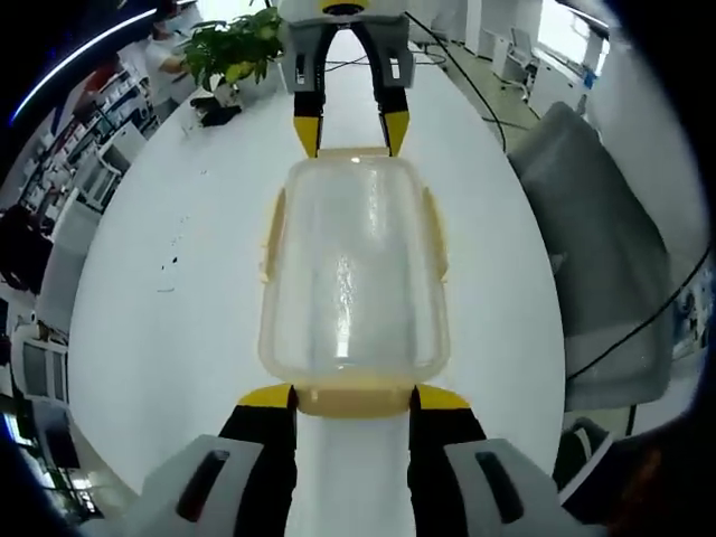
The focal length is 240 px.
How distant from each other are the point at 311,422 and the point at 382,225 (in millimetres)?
214

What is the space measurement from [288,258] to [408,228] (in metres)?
0.079

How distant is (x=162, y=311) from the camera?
28.8 centimetres

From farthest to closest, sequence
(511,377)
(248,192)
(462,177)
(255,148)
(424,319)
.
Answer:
(255,148) > (248,192) > (462,177) > (511,377) > (424,319)

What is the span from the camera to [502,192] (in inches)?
11.98

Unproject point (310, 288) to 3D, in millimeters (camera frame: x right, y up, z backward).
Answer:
(-25, -7, -135)

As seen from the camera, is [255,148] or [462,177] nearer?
[462,177]

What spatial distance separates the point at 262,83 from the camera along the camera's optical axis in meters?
0.471

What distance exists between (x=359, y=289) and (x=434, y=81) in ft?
2.251

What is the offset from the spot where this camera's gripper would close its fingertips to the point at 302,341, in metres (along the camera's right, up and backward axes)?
(-0.026, 0.015, 0.000)

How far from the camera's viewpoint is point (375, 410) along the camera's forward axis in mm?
107

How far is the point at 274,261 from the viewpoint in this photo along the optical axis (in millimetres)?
139

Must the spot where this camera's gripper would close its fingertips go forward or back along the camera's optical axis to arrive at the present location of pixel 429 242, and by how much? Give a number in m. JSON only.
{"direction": "forward", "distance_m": 0.021}

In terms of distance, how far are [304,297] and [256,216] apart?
24.9cm

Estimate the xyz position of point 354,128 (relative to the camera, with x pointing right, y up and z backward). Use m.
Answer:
(0.000, 0.282, -0.387)

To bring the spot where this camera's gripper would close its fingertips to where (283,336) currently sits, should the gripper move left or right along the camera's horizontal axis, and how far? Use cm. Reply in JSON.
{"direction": "left", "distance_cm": 3.7}

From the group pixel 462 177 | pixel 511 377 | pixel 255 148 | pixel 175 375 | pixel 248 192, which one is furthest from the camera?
pixel 255 148

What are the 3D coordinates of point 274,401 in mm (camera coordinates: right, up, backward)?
(-34, -53, -88)

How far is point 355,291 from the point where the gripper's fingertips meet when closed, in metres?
0.043

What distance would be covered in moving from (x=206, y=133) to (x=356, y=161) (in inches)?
23.66

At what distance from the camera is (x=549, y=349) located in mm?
215

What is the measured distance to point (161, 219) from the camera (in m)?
0.367

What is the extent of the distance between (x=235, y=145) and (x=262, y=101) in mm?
224

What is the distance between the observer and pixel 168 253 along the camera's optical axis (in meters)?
0.329

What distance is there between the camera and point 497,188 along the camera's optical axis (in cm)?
30.8

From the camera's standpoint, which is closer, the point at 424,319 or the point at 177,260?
the point at 424,319

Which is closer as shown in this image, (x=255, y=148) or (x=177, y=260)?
(x=177, y=260)
